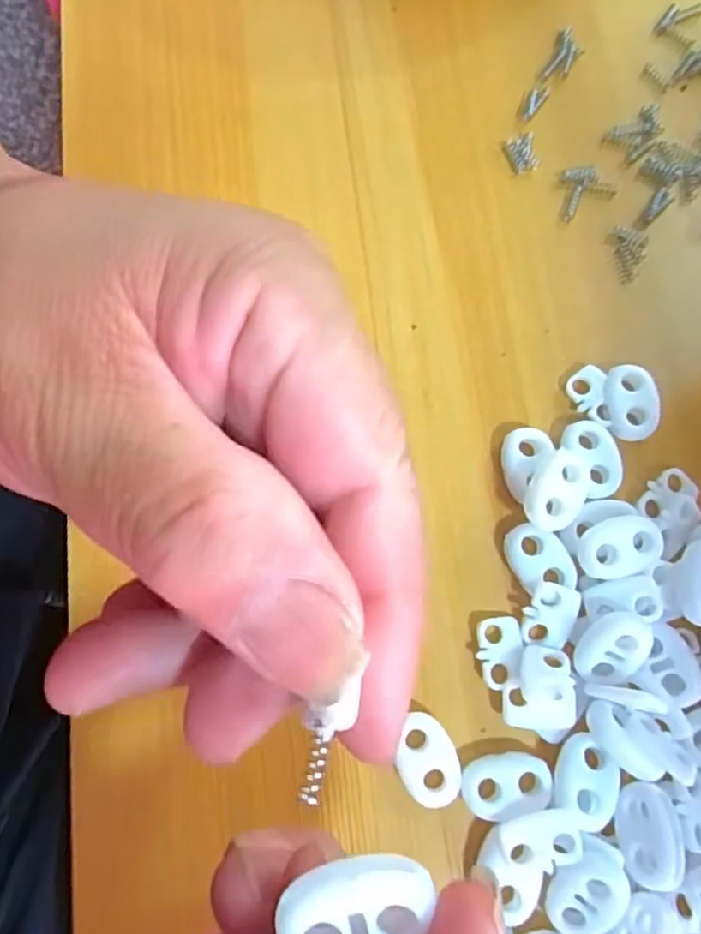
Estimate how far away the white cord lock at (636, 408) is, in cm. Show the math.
Edge pixels: (631, 364), (631, 442)
Physical size ~ 2.2 cm
Size in pixels = 442 - 364 = 78 px
Focal length ~ 670 px
Distance from the camera = focal length * physical size / size in pixels = 670 * 2.2 / 78 = 18.9 cm
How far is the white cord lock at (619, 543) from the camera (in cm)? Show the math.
Edge pixels: (577, 547), (663, 547)
Physical size ~ 2.2 cm
Size in pixels = 663 - 577 = 86 px
Distance from the camera = focal length * physical size / size in pixels = 670 * 2.2 / 86 = 17.1 cm
